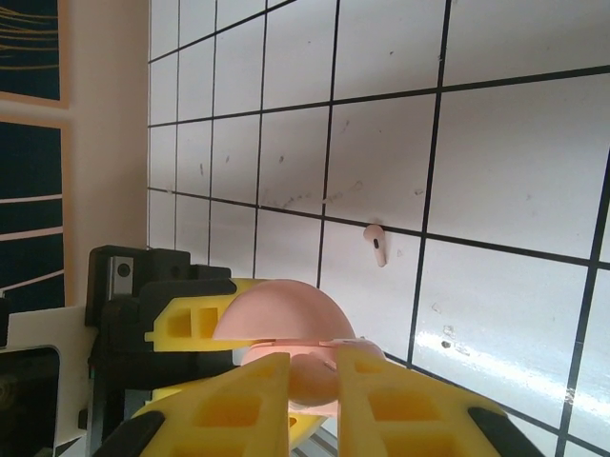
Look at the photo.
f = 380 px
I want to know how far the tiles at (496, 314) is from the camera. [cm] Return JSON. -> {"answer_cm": 23.6}
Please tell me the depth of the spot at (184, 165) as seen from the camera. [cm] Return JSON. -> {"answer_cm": 52.8}
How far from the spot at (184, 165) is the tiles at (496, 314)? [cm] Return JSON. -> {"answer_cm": 43.7}
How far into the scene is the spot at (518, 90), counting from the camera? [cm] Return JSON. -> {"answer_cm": 22.0}
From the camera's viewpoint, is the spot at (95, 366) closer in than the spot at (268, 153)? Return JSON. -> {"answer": true}
